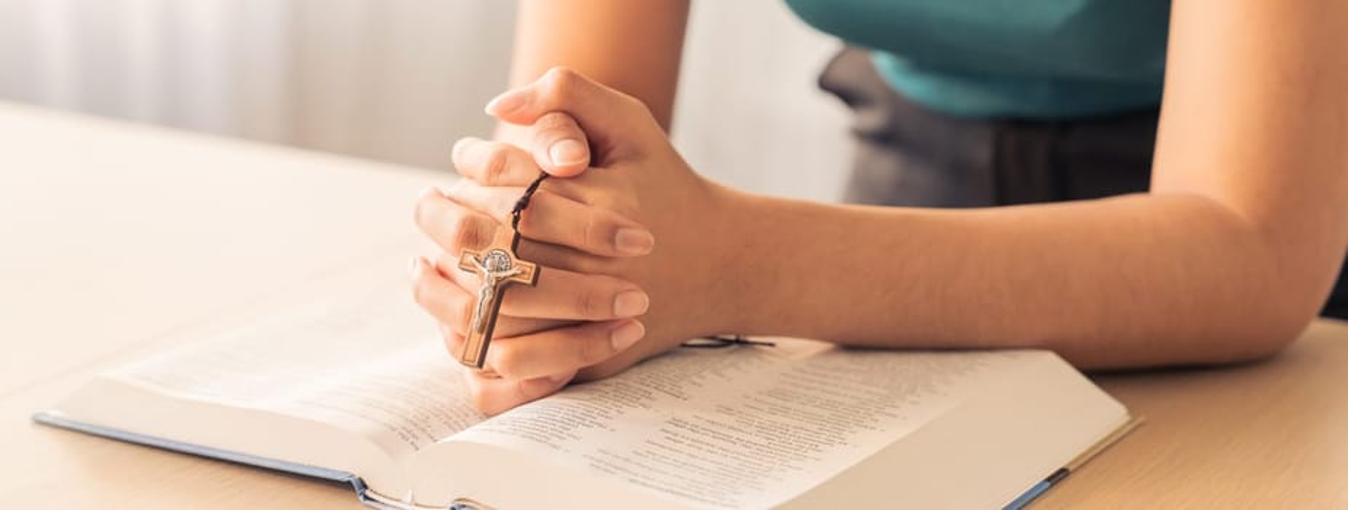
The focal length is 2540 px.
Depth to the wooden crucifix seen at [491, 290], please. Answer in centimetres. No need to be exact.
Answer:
86 centimetres
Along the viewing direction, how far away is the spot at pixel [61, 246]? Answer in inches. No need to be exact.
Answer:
42 inches
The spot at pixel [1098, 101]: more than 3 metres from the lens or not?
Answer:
no
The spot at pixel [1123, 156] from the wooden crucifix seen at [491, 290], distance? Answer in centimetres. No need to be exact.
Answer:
42 centimetres
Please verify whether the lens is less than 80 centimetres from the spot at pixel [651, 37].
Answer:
no
